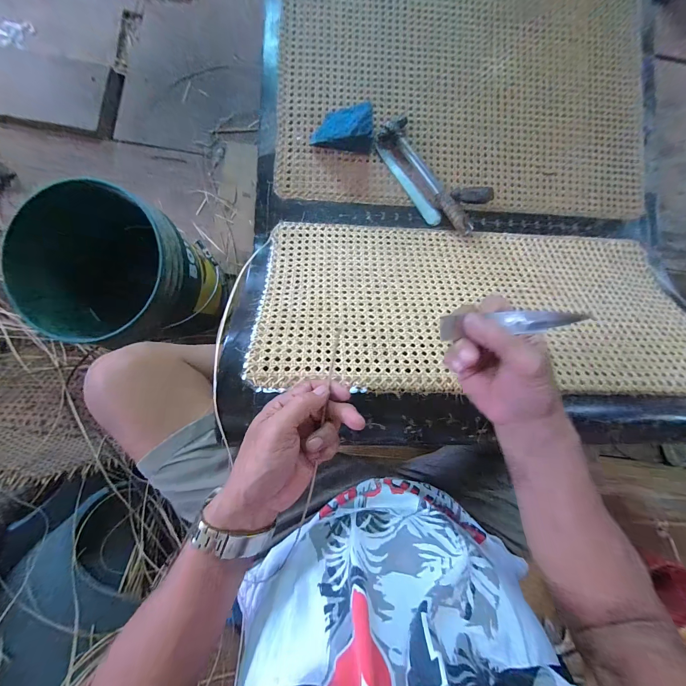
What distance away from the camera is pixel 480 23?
0.55 metres

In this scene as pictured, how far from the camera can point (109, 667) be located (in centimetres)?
25.1

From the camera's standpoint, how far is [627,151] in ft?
1.80

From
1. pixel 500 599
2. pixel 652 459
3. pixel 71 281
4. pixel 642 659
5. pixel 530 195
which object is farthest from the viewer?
pixel 652 459

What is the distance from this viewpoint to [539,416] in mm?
259

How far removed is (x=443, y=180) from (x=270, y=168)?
1.004 feet

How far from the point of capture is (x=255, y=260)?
0.48 meters

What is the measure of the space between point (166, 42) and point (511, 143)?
1.04 metres

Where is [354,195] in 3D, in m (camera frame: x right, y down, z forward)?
(0.021, -0.259, 0.514)

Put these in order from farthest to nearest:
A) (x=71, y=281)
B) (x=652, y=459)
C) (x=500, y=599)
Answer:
(x=652, y=459), (x=71, y=281), (x=500, y=599)

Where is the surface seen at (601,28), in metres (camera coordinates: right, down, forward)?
(0.502, -0.611, 0.565)

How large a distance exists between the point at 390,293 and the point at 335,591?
36.1 cm

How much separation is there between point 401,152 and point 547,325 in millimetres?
408

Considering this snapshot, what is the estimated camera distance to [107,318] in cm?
67.3

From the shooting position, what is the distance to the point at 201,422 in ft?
1.32

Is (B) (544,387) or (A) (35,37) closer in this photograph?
(B) (544,387)

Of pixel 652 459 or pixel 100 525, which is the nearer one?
pixel 100 525

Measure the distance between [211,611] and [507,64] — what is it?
92.4cm

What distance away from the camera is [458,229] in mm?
511

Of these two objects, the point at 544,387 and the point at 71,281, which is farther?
the point at 71,281

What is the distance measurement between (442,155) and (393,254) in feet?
0.73

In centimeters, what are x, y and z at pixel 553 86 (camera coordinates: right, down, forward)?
(39.9, -48.7, 55.2)

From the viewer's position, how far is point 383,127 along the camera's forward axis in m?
0.51
